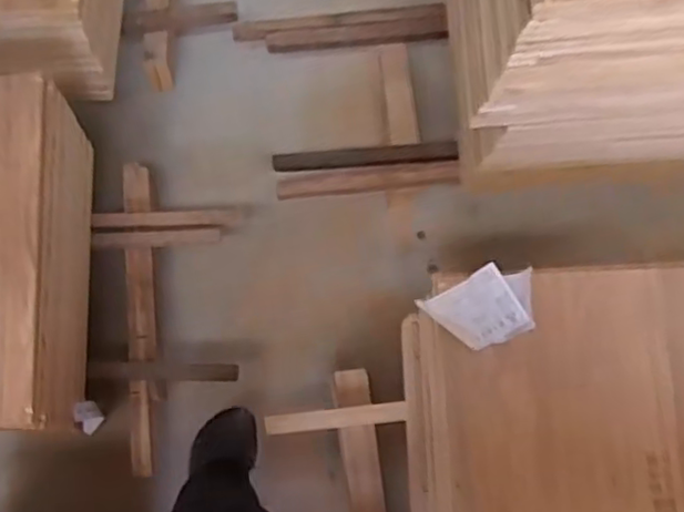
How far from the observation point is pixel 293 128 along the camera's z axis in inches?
50.58

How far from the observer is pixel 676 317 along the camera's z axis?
0.90 meters

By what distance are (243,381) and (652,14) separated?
76.7 centimetres

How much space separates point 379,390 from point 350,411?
191 millimetres

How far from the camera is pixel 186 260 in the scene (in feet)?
3.96

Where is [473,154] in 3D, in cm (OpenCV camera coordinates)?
(17.3, -13.7, 109.1)

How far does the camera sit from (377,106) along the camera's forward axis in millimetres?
1270

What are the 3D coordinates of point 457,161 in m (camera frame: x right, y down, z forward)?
(0.166, -0.141, 1.197)

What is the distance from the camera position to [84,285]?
1.04 m

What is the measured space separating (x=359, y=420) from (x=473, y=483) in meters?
0.28

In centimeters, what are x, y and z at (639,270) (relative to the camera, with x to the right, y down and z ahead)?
(33.6, 2.7, 93.1)

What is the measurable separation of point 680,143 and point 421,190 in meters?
0.37

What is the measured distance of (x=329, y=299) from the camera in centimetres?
125.8

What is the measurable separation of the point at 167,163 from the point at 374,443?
63.1cm

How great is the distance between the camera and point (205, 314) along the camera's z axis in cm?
121.1

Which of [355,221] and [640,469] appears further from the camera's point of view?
[355,221]

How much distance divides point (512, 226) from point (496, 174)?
25.7 cm

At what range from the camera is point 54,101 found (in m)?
0.93

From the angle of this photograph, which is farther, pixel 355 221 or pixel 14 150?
pixel 355 221

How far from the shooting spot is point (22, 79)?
91.0 centimetres
